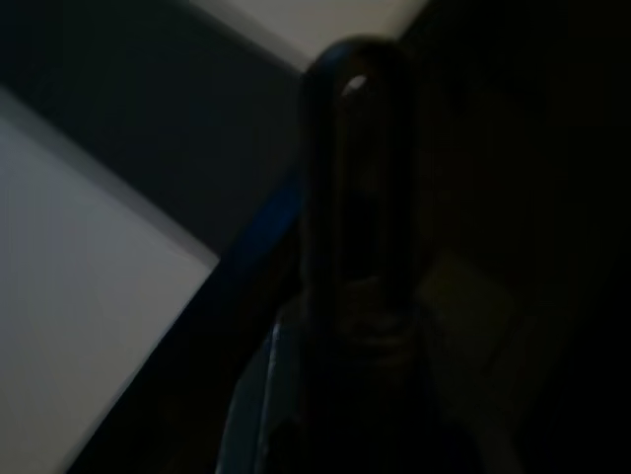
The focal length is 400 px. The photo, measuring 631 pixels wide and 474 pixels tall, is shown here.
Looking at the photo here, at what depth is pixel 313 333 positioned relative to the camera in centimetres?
7.3

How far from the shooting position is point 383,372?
7.2cm

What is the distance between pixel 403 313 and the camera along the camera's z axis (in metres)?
0.077

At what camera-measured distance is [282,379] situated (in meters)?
0.068

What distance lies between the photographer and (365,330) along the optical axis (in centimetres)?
7.3

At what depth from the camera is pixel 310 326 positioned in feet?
0.242

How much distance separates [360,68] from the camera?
0.060 meters

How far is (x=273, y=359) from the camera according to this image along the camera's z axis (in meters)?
0.071

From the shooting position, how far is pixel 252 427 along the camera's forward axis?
0.206 feet
